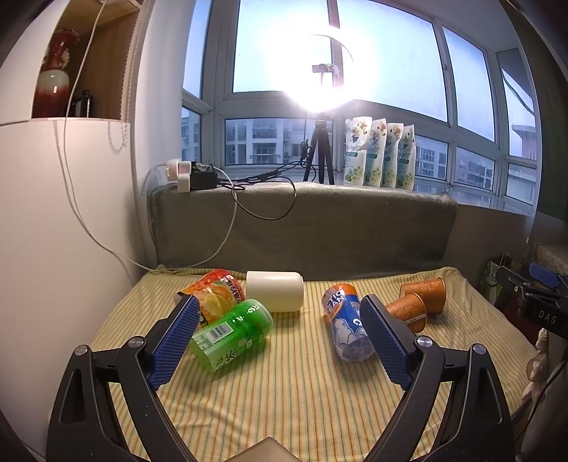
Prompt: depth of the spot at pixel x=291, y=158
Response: 122.2 cm

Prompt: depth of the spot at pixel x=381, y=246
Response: 50.6 cm

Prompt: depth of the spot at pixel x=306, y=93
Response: 47.7 cm

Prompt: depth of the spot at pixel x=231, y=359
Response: 25.1 cm

